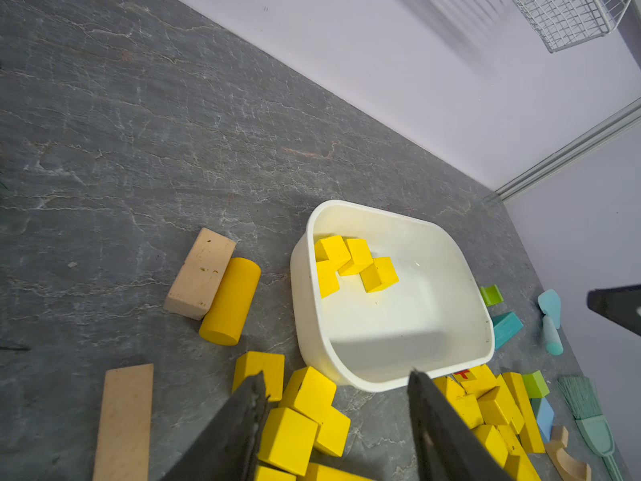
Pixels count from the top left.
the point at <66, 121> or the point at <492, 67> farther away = point at <492, 67>
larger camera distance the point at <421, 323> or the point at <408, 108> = point at <408, 108>
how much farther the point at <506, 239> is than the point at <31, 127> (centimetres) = 44.6
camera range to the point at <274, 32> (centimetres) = 44.6
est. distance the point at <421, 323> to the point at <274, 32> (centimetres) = 48.2
